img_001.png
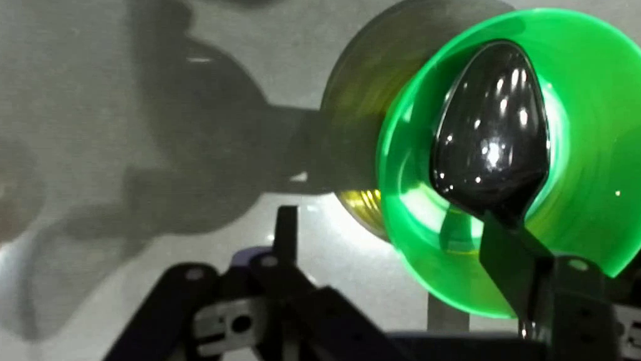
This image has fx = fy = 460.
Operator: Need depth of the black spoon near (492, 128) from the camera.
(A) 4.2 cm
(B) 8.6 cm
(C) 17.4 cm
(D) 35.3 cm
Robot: C
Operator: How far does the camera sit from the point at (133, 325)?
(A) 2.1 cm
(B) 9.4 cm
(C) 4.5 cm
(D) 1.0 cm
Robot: B
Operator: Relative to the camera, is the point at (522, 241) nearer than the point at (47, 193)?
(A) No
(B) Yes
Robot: B
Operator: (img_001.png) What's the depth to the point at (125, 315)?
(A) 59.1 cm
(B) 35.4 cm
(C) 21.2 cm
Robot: C
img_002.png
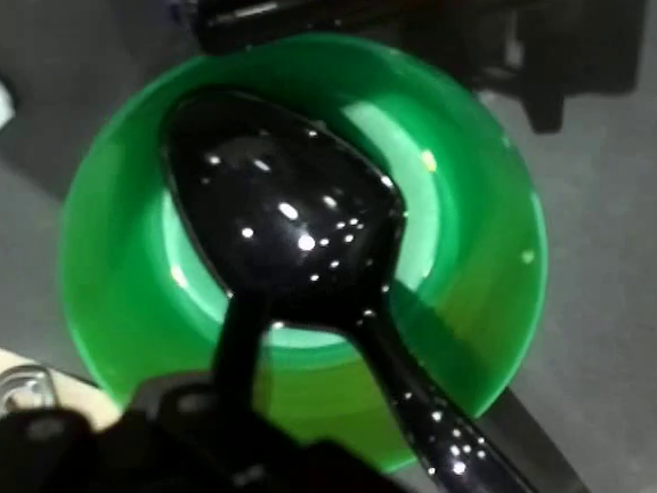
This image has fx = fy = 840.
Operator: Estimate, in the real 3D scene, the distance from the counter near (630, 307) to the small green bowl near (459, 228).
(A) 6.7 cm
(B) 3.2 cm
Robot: A
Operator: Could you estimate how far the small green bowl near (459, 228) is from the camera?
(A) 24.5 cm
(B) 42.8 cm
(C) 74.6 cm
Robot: A
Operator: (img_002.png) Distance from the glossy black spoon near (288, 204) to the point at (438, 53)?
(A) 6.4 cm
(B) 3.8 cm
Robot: A
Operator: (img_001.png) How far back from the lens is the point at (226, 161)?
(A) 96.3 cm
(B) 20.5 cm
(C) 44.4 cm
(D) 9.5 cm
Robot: B
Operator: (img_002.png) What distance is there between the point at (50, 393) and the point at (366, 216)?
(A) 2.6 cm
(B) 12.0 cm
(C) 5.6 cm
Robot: B
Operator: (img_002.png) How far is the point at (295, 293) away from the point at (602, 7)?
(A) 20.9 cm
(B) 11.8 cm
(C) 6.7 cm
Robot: B
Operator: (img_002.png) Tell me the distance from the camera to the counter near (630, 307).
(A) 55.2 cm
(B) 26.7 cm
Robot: B
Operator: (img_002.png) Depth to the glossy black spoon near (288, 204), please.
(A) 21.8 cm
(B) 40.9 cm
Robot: A
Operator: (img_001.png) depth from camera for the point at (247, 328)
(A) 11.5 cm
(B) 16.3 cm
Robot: A
